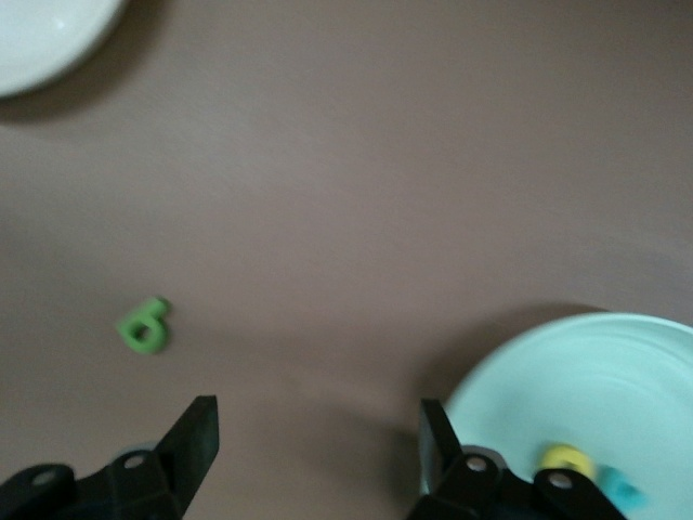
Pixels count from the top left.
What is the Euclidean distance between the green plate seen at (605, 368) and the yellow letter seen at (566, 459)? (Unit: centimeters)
About 5.6 centimeters, straight-line.
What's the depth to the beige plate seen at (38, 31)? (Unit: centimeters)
Somewhere near 24.9 centimeters.
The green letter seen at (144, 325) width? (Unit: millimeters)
roughly 28 millimeters
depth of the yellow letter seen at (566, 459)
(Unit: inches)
Estimated at 9.3 inches.
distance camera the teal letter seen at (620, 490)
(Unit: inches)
Looks like 9.3 inches.
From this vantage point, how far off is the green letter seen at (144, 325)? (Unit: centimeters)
It's 25.5 centimeters away.
